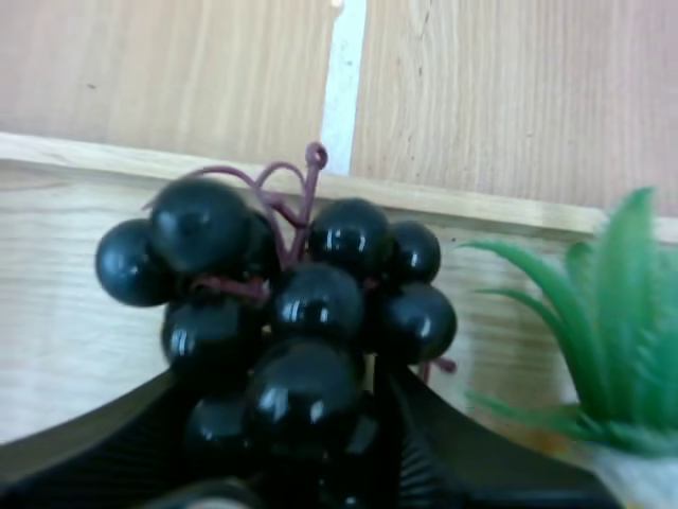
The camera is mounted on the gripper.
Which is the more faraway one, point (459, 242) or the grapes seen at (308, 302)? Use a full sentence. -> Between point (459, 242) and the grapes seen at (308, 302), the one lying at greater depth is point (459, 242).
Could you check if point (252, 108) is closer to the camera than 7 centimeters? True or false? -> false
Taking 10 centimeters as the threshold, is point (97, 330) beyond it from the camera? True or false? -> true
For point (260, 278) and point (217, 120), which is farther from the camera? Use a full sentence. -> Of the pair point (260, 278) and point (217, 120), the one farther out is point (217, 120).
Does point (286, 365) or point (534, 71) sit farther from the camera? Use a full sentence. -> Between point (286, 365) and point (534, 71), the greater distance from the camera belongs to point (534, 71).
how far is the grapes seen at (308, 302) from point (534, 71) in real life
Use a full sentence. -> The distance from point (534, 71) to the grapes seen at (308, 302) is 14.3 centimeters.
